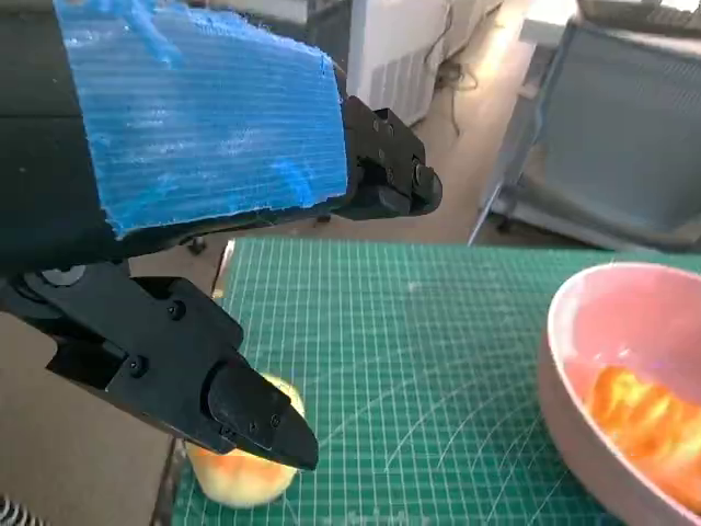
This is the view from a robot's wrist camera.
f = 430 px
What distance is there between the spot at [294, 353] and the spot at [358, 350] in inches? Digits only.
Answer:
2.1
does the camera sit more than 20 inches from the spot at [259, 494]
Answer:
no
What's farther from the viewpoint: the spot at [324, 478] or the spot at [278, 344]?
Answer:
spot at [278, 344]
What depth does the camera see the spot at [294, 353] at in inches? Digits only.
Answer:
13.8
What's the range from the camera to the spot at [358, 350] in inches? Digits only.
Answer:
14.1
